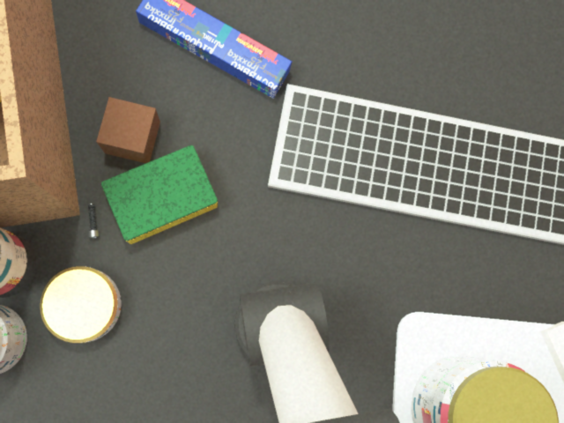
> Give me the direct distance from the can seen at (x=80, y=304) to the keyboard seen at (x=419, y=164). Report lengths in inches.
~17.0 inches.
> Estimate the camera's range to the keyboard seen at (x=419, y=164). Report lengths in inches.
~33.0 inches.
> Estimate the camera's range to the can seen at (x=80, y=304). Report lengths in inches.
~29.9 inches.
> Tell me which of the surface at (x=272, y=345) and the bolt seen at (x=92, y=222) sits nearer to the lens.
The surface at (x=272, y=345).
